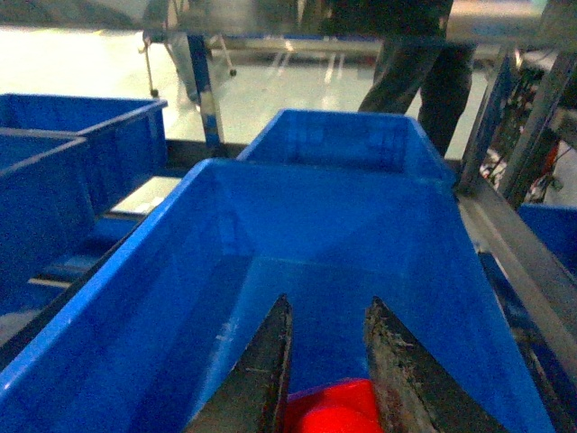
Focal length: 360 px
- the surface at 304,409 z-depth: 81mm
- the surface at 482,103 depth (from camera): 827mm
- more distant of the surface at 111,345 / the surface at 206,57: the surface at 206,57
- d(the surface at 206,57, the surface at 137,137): 245mm
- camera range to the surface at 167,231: 391mm
